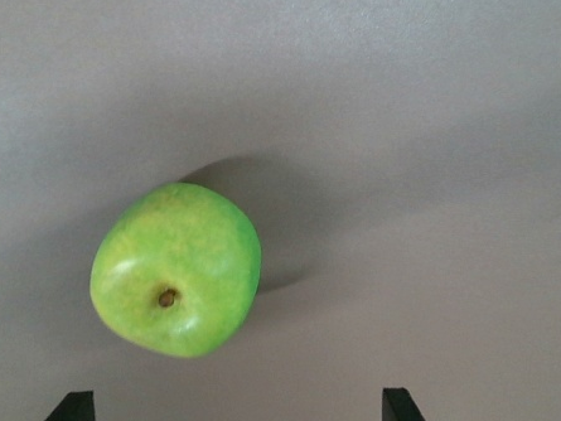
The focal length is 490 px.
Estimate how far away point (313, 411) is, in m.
0.317
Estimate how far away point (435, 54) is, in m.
0.238
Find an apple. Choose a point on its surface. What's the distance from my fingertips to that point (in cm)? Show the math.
Where the fingertips would meet: at (239, 398), depth ≈ 16.4 cm
Apple: at (177, 285), depth ≈ 21.3 cm
Ahead = object depth - fingertip depth = 21.3 - 16.4 = 4.9 cm
Right of the fingertips ≈ -3.0 cm
Down from the fingertips ≈ -3.2 cm
Distance = √(ahead² + right² + down²) = √(4.9² + (-3.0)² + (-3.2)²) = 6.6 cm
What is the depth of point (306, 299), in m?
0.288
